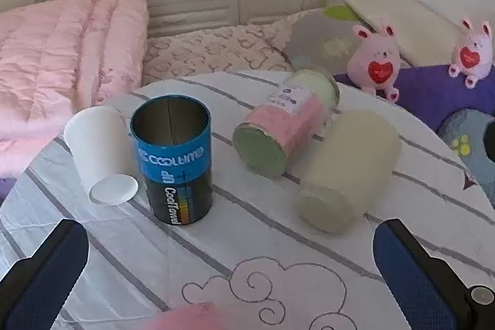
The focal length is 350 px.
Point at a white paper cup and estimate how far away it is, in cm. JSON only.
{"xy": [100, 158], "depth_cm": 31.5}
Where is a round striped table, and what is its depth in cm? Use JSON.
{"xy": [376, 324], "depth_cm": 22.5}
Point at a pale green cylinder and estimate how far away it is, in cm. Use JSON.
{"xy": [348, 172], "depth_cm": 28.3}
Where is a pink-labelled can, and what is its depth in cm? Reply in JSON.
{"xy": [286, 121], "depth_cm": 33.6}
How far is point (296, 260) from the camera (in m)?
0.281
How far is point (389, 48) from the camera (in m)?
0.646
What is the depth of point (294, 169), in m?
0.366
